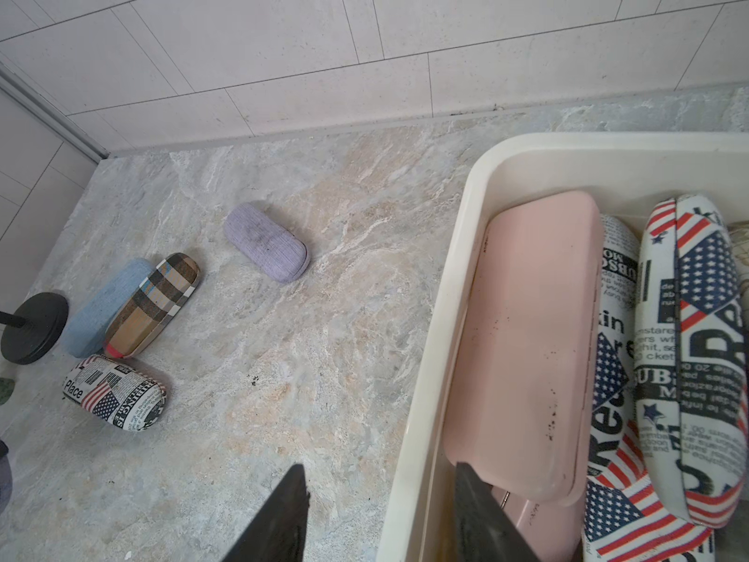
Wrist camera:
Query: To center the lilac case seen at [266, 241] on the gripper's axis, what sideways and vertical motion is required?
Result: Left by 6.0 in and down by 1.6 in
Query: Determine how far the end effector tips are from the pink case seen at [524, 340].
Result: 4.6 in
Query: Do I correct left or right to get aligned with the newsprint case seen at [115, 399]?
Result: Left
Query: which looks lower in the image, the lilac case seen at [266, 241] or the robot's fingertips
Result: The robot's fingertips
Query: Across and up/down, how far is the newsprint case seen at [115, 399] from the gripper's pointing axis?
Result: Left by 12.9 in and down by 7.6 in
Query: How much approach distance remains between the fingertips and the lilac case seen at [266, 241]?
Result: 13.9 in
